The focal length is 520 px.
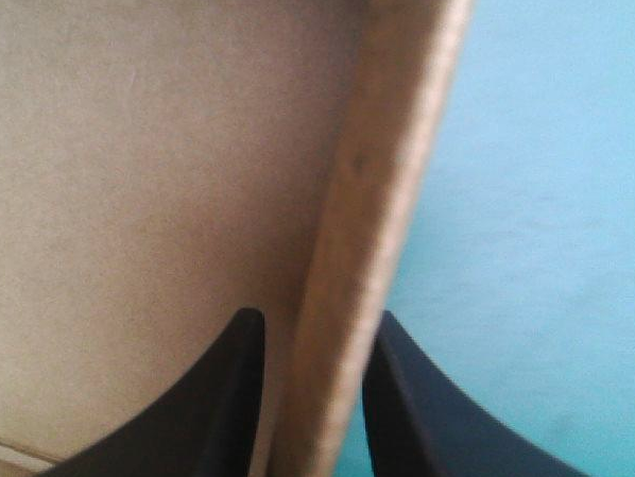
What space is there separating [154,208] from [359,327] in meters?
0.081

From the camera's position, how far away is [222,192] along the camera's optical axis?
0.475ft

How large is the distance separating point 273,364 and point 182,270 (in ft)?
0.129

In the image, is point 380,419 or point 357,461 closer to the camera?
point 380,419

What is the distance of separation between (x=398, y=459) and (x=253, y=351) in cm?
3.2

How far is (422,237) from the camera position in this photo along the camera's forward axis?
0.590ft

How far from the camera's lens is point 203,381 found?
0.087m

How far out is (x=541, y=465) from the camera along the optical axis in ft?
0.220

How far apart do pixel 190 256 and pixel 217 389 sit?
7.2cm

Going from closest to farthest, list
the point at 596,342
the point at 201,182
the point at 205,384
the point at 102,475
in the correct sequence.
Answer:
the point at 102,475
the point at 205,384
the point at 201,182
the point at 596,342

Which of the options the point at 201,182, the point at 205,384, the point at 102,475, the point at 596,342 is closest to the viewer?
the point at 102,475

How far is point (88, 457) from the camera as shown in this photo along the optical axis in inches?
2.60

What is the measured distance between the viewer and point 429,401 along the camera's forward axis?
0.275 feet

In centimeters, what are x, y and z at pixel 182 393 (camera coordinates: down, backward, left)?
(2.4, -8.4, 2.1)

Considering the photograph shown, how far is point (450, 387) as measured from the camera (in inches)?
3.50

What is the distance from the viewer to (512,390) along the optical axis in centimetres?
19.3

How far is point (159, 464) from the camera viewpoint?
0.064 m

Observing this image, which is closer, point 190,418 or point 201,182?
point 190,418

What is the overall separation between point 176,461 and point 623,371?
0.179 metres

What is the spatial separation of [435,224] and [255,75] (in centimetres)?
8.0

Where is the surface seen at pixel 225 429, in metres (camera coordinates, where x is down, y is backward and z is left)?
(0.027, -0.077, 0.013)

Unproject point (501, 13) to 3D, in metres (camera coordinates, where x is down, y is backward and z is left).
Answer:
(-0.070, -0.163, -0.058)

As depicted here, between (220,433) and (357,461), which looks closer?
(220,433)
